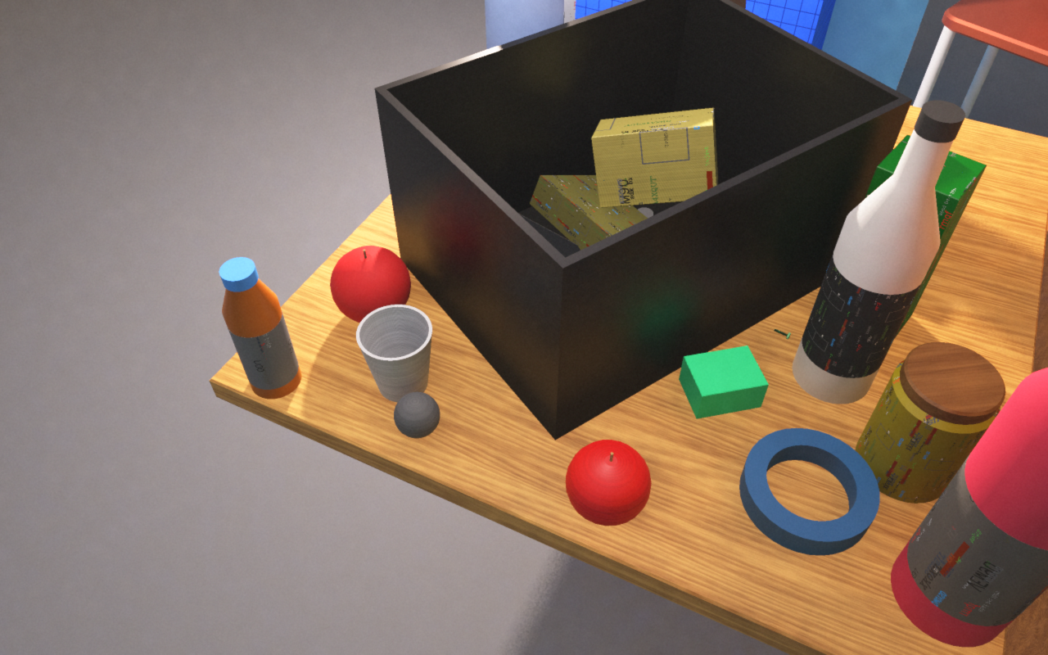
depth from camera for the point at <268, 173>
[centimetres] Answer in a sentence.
The point at <268, 173> lies at roughly 217.5 cm from the camera.
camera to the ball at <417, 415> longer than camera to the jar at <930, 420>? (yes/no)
yes
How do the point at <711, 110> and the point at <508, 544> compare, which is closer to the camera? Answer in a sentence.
The nearer to the camera, of the point at <711, 110> and the point at <508, 544>, is the point at <711, 110>.
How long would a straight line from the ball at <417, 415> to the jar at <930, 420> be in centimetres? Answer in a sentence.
As the crow flies, the ball at <417, 415> to the jar at <930, 420> is 42.6 cm.
